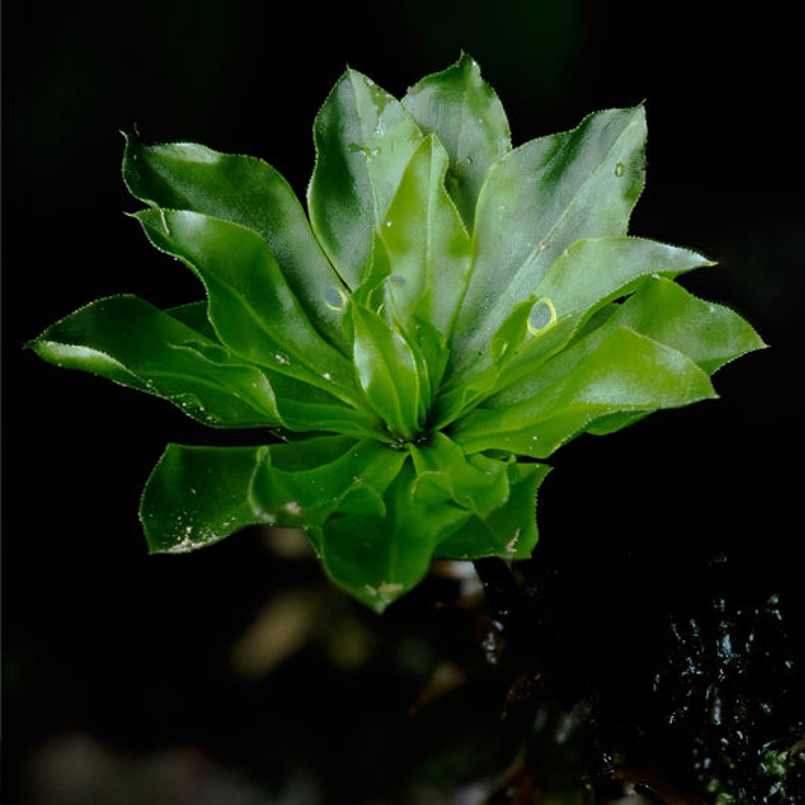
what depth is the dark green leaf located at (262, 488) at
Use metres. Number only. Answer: 0.028
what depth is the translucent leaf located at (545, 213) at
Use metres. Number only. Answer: 0.032
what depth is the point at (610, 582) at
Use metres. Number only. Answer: 0.034
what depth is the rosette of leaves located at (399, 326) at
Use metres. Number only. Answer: 0.031
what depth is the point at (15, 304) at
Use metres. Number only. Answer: 0.038
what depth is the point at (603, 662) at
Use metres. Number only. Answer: 0.033
